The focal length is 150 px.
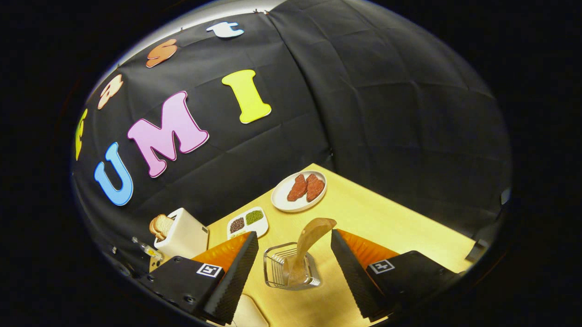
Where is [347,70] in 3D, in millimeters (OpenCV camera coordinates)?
(286, -544, 572)

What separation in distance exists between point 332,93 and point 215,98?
59.9 centimetres

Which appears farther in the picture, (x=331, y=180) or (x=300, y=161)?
(x=300, y=161)

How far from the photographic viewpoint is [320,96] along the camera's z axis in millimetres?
776

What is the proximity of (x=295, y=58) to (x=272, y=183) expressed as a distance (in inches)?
34.99

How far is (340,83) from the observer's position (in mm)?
646

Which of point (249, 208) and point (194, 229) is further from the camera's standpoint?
point (249, 208)

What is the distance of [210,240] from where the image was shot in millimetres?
432

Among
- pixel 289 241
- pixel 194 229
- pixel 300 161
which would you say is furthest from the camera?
pixel 300 161

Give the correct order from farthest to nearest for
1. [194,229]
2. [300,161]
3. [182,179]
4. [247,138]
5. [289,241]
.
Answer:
[300,161] > [247,138] > [182,179] > [194,229] > [289,241]

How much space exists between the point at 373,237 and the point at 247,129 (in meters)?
0.68

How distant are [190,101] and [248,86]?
0.30 meters

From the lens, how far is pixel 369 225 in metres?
0.28

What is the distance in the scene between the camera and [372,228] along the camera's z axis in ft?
0.88

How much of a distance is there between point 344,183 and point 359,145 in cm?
40.0

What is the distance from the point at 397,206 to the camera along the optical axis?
0.939 feet

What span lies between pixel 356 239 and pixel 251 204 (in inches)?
20.62

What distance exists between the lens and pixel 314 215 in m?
0.39

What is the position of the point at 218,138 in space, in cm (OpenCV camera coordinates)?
(-32.1, -13.1, 59.9)

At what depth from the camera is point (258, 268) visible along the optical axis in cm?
27.3

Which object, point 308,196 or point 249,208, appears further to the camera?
point 249,208

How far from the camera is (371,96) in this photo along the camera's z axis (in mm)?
571

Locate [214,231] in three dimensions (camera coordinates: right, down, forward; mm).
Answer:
(-309, 308, 478)
